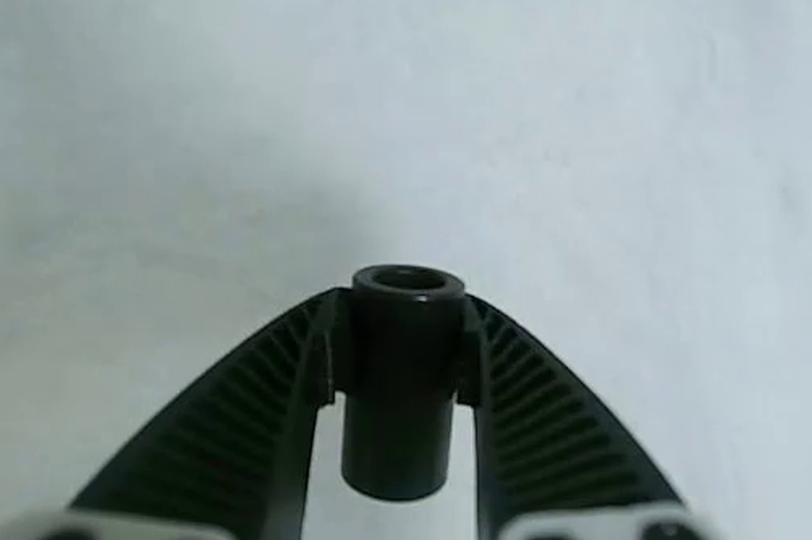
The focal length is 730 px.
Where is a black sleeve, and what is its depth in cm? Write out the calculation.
Location: (400, 380)
Edges: (396, 501), (412, 265)
Size in the image = √((412 − 396)² + (501 − 265)²) = 237 px
Real size ≈ 4.1 cm
Distance from the camera = focal length × real size ÷ size in the image = 730 × 4.1 ÷ 237 = 12.6 cm
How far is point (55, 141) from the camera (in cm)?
15.9
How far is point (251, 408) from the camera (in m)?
0.098
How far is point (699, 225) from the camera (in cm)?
15.3
